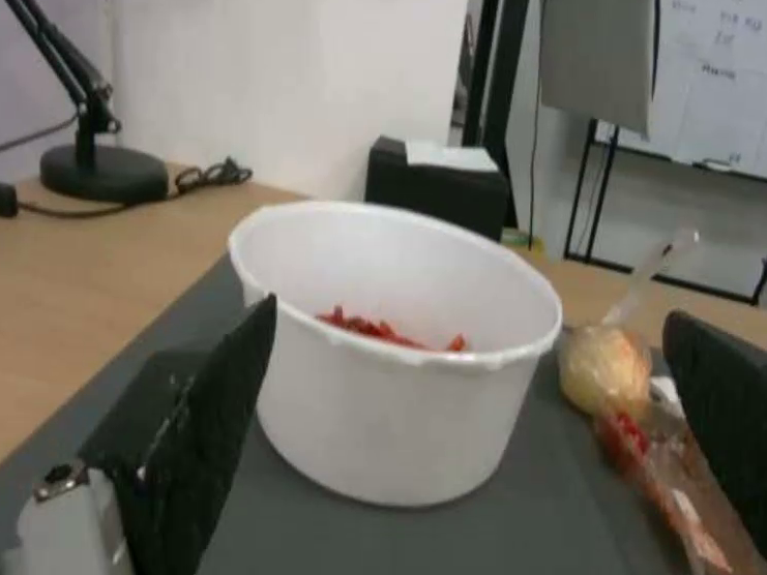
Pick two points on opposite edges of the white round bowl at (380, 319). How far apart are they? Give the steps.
True size ≈ 21.7 cm
Edges: (318, 482), (421, 215)
Size in the image = √((421 − 318)² + (482 − 215)²) = 286 px
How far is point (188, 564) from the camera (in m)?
0.087
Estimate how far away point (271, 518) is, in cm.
29.3
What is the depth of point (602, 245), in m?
3.117
